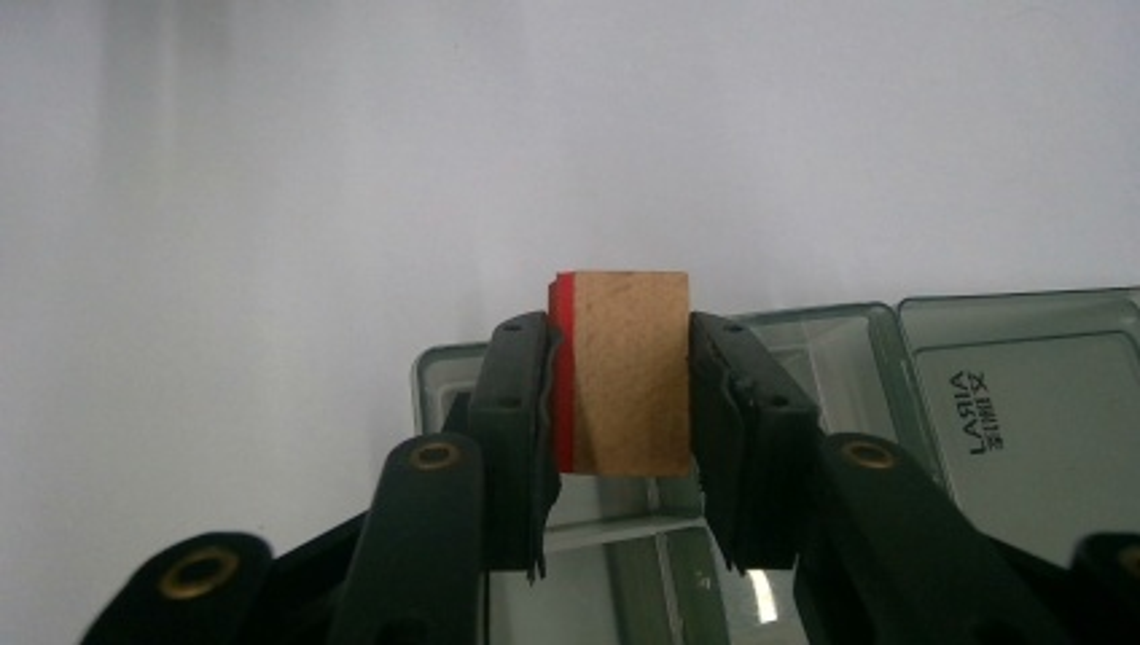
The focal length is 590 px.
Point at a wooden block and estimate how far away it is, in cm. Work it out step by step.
Pixel: (619, 313)
Edges: (619, 272), (619, 474)
Size in the image = 474 - 272 = 202 px
Real size ≈ 3.1 cm
Depth = focal length · real size / size in the image = 590 · 3.1 / 202 = 9.1 cm
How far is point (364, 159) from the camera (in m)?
0.197
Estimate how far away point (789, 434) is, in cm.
7.1
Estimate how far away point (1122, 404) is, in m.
0.205
